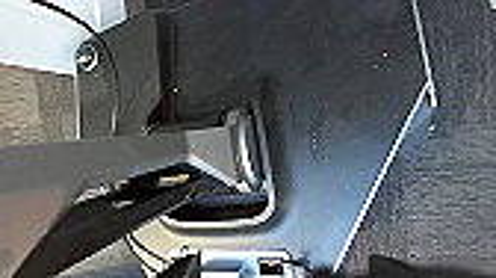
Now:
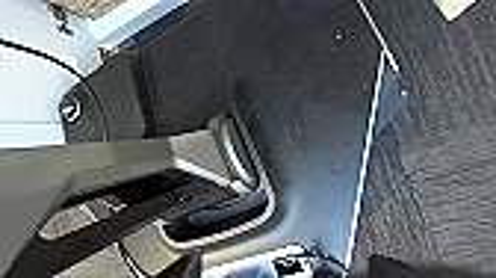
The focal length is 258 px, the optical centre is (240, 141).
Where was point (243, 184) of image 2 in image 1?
[248, 186]
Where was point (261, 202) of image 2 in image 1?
[261, 200]
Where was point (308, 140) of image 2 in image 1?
[323, 155]
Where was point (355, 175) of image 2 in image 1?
[361, 202]
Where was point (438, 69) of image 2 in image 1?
[473, 103]
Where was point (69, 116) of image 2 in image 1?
[85, 66]
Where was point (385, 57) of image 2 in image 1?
[426, 91]
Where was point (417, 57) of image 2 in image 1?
[455, 85]
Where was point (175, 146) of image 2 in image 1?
[191, 141]
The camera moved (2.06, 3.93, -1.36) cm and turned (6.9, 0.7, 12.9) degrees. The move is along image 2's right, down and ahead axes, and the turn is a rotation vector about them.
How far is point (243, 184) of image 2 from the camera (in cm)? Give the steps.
In image 1: (248, 186)
Lens distortion: small
Corrected for the turn = (248, 186) rotated by (-6.9, -0.7, -12.9) degrees = (259, 216)
Parallax in y = 216 - 184 = 32 px
Pixels from centre = 216 - 141 = 75 px
Depth = (focal length * move down - pixels from centre * move ahead) / parallax = (258 * 3.93 - 75 * (-1.36)) / 32 = (1013.94 - (-102)) / 32 = 1115.94 / 32 = 34.9 cm
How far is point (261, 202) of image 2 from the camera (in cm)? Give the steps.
In image 1: (261, 200)
Lens distortion: small
Corrected for the turn = (261, 200) rotated by (-6.9, -0.7, -12.9) degrees = (275, 227)
Parallax in y = 227 - 202 = 25 px
Pixels from centre = 227 - 141 = 86 px
Depth = (focal length * move down - pixels from centre * move ahead) / parallax = (258 * 3.93 - 86 * (-1.36)) / 25 = (1013.94 - (-116.96)) / 25 = 1130.9 / 25 = 45.2 cm
